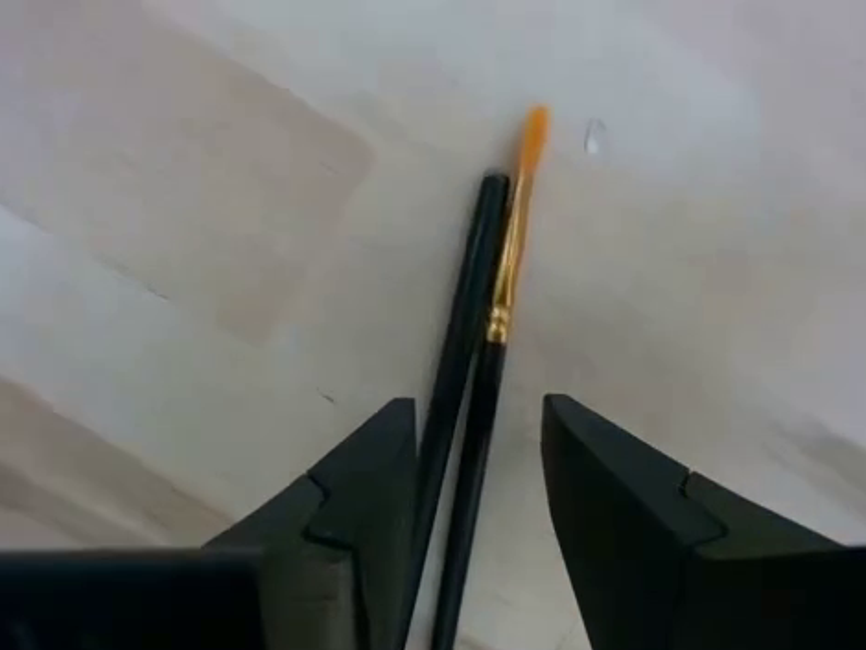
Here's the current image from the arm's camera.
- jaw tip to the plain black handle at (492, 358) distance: 0.5 in
